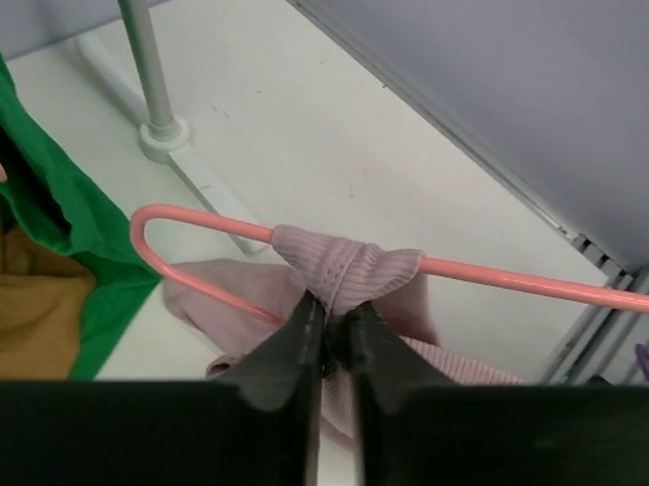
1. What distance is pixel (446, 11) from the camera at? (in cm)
64.8 centimetres
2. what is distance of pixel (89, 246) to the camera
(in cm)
36.3 centimetres
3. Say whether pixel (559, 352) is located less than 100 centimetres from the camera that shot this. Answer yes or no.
yes
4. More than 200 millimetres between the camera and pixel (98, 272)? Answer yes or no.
yes
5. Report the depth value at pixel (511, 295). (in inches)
22.3 inches
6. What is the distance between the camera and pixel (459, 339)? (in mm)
528 millimetres
